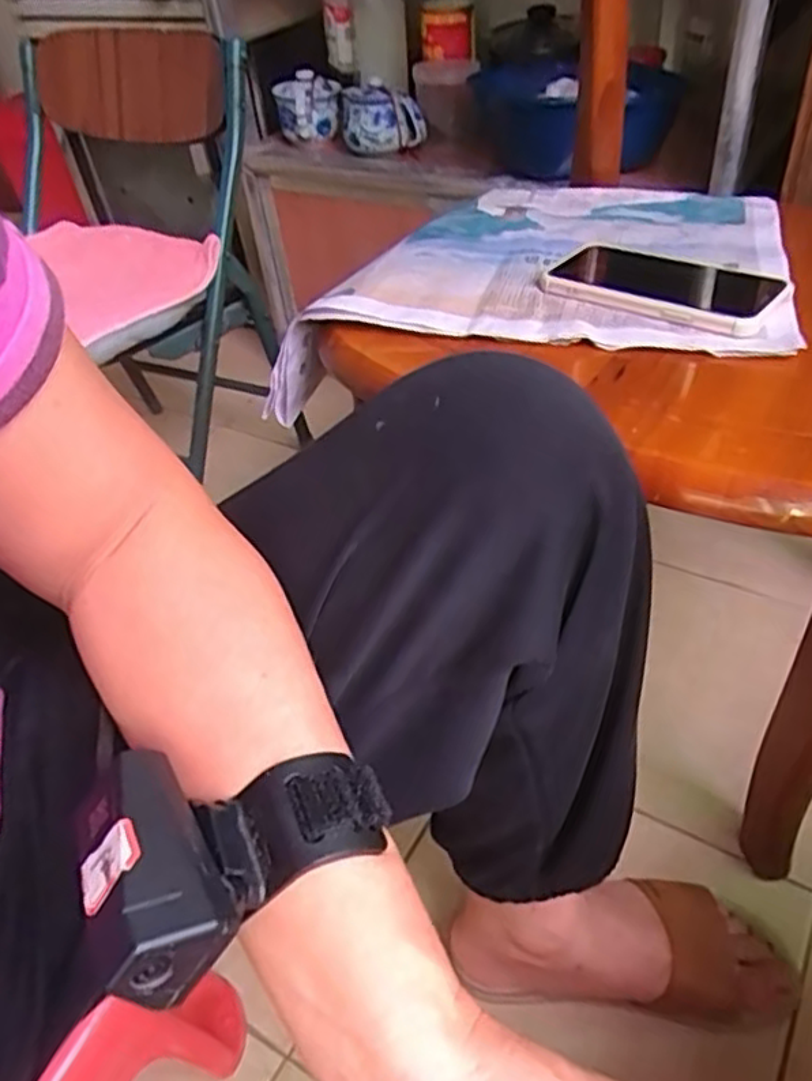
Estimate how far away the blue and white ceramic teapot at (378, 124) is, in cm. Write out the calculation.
Edges: (340, 119), (425, 119)
Actual span ≈ 11.3 cm
Apparent span = 425 − 340 = 85 px
Focal length ≈ 780 px
Depth = focal length × actual span ÷ apparent span = 780 × 11.3 ÷ 85 = 103.7 cm
